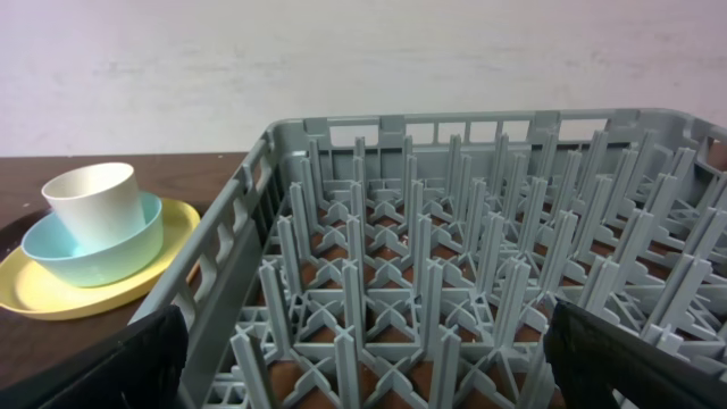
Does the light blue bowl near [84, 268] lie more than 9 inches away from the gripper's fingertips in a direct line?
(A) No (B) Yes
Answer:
(B) Yes
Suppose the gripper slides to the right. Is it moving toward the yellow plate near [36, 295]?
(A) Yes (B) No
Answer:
(B) No
